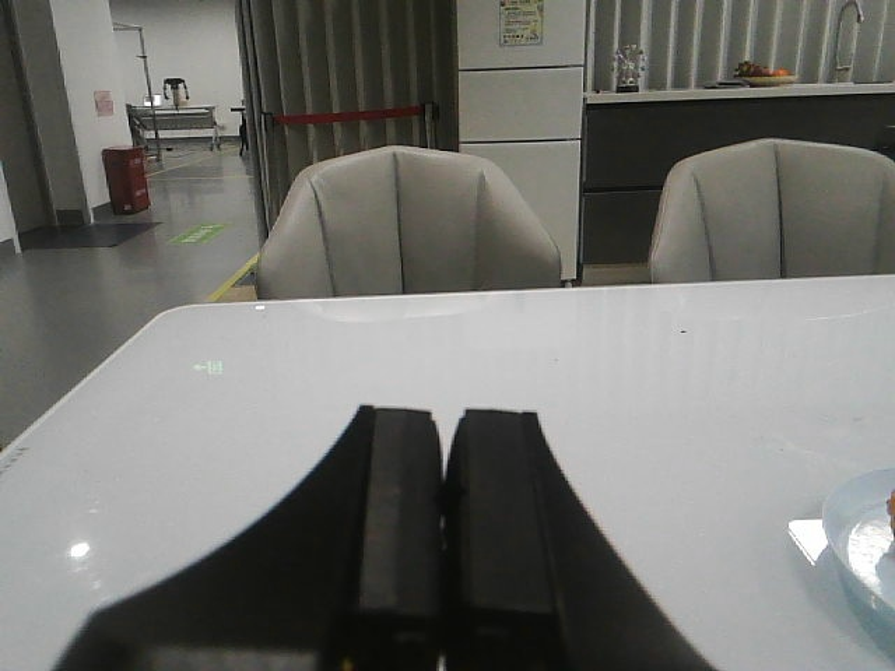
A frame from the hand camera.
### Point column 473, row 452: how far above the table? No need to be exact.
Roughly 9 inches.

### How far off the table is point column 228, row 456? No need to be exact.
Roughly 0 inches.

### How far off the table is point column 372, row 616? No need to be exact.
Roughly 8 inches.

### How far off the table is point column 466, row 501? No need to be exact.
Roughly 9 inches.

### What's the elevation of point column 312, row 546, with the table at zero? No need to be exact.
Roughly 9 inches.

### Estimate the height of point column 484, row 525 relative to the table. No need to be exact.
Roughly 9 inches.

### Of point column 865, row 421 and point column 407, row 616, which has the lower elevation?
Point column 865, row 421.

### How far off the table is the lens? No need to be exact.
Roughly 11 inches.

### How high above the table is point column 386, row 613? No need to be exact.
Roughly 8 inches.

